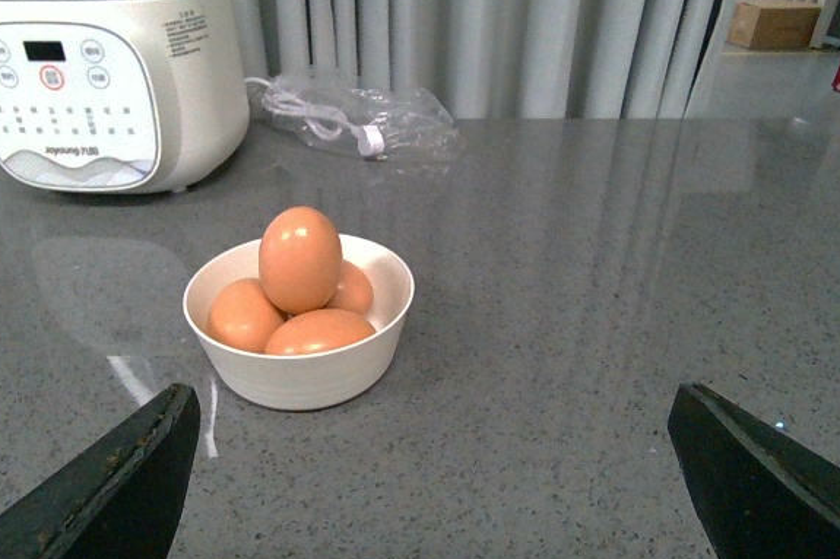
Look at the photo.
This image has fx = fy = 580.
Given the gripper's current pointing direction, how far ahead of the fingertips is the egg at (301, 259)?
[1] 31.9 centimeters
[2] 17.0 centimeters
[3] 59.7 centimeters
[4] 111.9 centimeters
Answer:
2
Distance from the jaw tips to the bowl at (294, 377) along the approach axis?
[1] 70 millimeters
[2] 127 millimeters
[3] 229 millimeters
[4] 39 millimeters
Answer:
2
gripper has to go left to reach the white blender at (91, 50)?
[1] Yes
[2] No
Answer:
1
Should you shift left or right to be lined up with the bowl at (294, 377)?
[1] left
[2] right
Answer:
1
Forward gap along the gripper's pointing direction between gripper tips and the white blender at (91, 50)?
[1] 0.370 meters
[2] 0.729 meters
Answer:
1
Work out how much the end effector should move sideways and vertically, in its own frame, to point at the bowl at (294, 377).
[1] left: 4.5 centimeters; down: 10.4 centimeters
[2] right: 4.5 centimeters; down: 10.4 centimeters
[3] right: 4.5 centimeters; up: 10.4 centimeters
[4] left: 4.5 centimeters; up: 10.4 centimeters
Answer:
1
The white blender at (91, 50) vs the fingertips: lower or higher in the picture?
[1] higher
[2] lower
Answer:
1
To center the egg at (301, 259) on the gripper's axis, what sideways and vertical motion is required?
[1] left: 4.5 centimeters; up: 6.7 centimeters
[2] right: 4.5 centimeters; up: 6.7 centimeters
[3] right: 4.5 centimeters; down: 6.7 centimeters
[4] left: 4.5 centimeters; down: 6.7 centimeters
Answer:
4
